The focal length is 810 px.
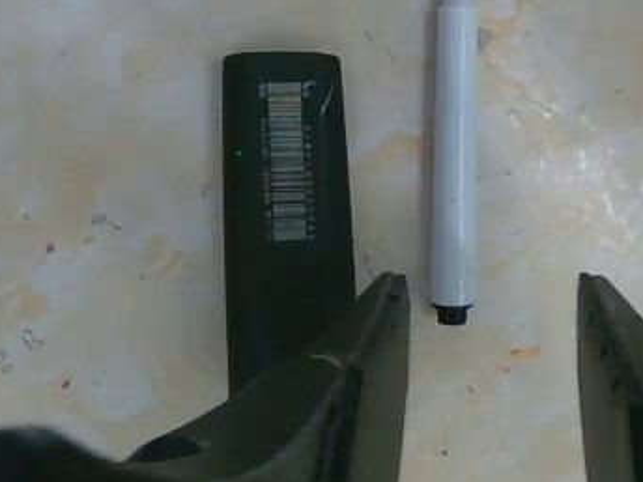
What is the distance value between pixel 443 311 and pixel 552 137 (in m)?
0.048

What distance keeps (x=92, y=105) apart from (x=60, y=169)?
15mm

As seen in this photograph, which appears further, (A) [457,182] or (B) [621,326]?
(A) [457,182]

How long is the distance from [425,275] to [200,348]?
52 millimetres

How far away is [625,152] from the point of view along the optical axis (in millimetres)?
186

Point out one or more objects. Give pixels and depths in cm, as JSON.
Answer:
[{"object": "black marker", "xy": [285, 182], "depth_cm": 16.9}, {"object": "thin white pen", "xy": [453, 135], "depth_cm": 17.6}]

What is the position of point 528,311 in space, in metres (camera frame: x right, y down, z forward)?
(0.050, 0.017, 0.191)

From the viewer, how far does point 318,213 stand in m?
0.170

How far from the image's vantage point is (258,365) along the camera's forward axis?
17.3 cm

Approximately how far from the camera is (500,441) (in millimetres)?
196

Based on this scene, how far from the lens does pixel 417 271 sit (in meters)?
0.188

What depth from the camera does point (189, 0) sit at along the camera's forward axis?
17.5 cm

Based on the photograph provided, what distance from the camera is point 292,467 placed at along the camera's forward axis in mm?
70

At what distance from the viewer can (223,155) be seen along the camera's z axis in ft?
0.592

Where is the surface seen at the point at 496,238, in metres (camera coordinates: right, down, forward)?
(0.041, -0.001, 0.188)

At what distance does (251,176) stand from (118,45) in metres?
0.039

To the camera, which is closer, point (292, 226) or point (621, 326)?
point (621, 326)
